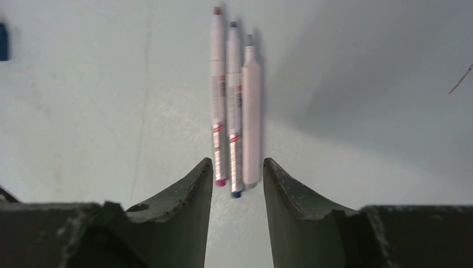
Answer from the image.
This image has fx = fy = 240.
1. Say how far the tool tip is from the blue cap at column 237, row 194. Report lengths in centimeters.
5.7 centimeters
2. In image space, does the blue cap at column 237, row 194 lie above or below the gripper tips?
below
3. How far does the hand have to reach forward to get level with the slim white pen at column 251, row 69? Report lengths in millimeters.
56 millimeters
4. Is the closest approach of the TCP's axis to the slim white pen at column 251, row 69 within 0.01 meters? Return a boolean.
false
